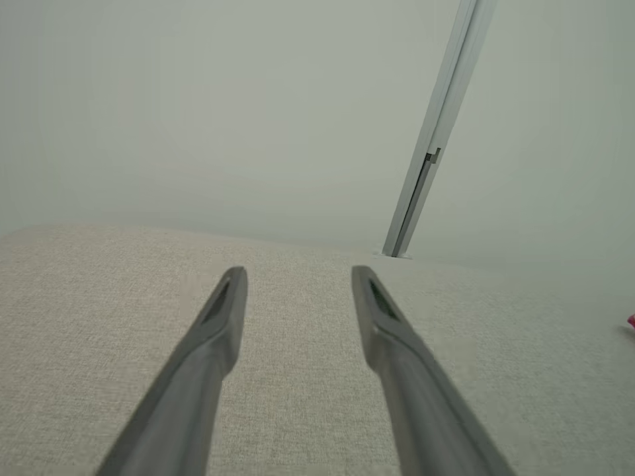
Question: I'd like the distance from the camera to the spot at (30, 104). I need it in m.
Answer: 0.585

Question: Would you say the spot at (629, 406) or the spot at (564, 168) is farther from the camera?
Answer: spot at (564, 168)

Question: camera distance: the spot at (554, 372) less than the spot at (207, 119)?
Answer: yep

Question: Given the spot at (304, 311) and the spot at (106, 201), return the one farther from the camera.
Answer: spot at (106, 201)

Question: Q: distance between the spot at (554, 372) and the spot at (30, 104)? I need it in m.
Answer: 0.899

